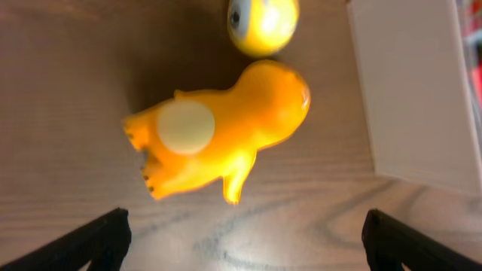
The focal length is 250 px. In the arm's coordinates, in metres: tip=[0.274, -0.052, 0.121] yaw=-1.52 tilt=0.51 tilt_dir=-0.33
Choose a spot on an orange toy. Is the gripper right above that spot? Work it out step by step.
Orange toy: pixel (201, 134)
Where the gripper would land: (218, 183)
Error right in the image: about -0.013 m
Error up in the image: about 0.036 m
Image right, in the arm's axes = (cos(yaw), sin(yaw)) = (cos(-1.52), sin(-1.52)) = (0.051, -0.999)
Image up, in the arm's axes = (-sin(yaw), cos(yaw)) = (0.999, 0.051)
Move = error right * image right + error up * image up = -0.013 * (0.051, -0.999) + 0.036 * (0.999, 0.051) = (0.035, 0.015) m
New position = tip + move = (0.274, -0.052) + (0.035, 0.015) = (0.309, -0.037) m
Length of the move = sqrt(0.035^2 + 0.015^2) = 0.038 m
Lined up (within 0.02 m)? 0.038 >= 0.02, so no
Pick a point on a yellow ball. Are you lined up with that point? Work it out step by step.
Yellow ball: pixel (261, 19)
Where the gripper would land: (218, 183)
Error right in the image: about 0.029 m
Error up in the image: about 0.120 m
Image right, in the arm's axes = (cos(yaw), sin(yaw)) = (cos(-1.52), sin(-1.52)) = (0.051, -0.999)
Image up, in the arm's axes = (-sin(yaw), cos(yaw)) = (0.999, 0.051)
Move = error right * image right + error up * image up = 0.029 * (0.051, -0.999) + 0.120 * (0.999, 0.051) = (0.121, -0.023) m
New position = tip + move = (0.274, -0.052) + (0.121, -0.023) = (0.395, -0.075) m
Length of the move = sqrt(0.121^2 + (-0.023)^2) = 0.123 m
Lined up (within 0.02 m)? 0.123 >= 0.02, so no
